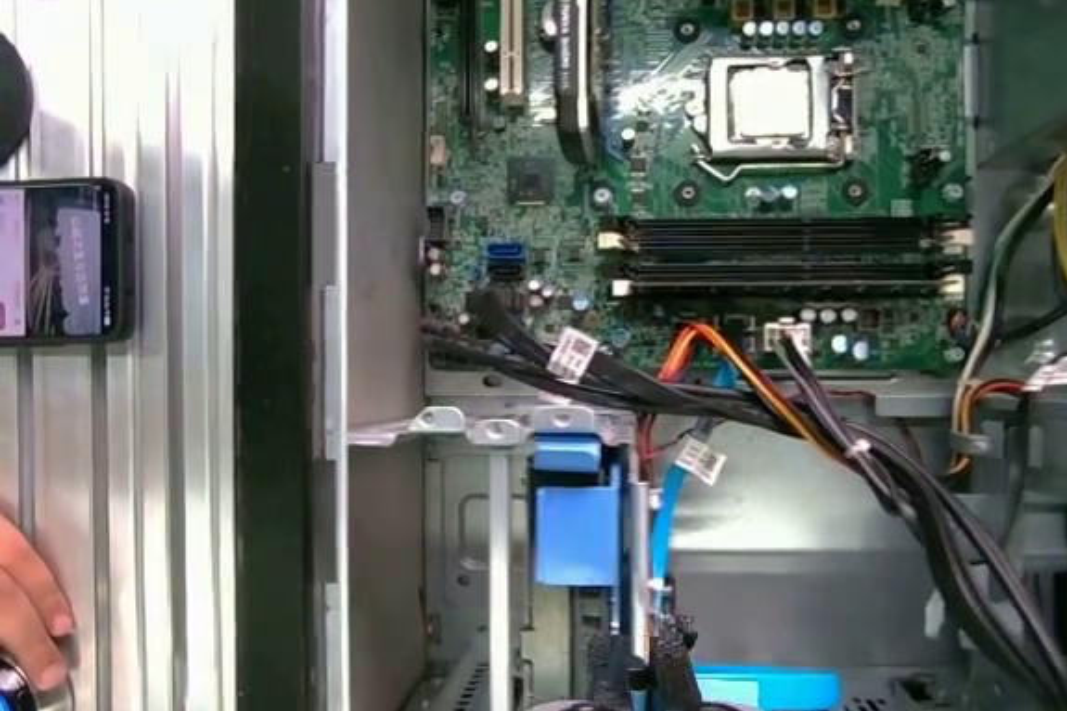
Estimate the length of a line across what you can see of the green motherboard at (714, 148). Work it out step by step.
Physical size: about 24.2 cm
Edges: (427, 148), (965, 148)
Apparent size = 965 - 427 = 538 px
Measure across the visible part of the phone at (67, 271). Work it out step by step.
Physical size: about 7.8 cm
Edges: (67, 180), (67, 342)
Apparent size = 342 - 180 = 162 px
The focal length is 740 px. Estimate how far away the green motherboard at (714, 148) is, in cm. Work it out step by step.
Depth = focal length * physical size / apparent size = 740 * 24.2 / 538 = 33.3 cm
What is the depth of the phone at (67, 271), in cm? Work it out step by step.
Depth = focal length * physical size / apparent size = 740 * 7.8 / 162 = 35.6 cm
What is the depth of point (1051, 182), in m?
0.313
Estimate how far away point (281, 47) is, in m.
0.180
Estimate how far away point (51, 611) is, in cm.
35.4
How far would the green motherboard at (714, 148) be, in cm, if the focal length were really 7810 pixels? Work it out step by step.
Depth = focal length * physical size / apparent size = 7810 * 24.2 / 538 = 351.3 cm
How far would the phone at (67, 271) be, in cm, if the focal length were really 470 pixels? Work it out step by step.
Depth = focal length * physical size / apparent size = 470 * 7.8 / 162 = 22.6 cm
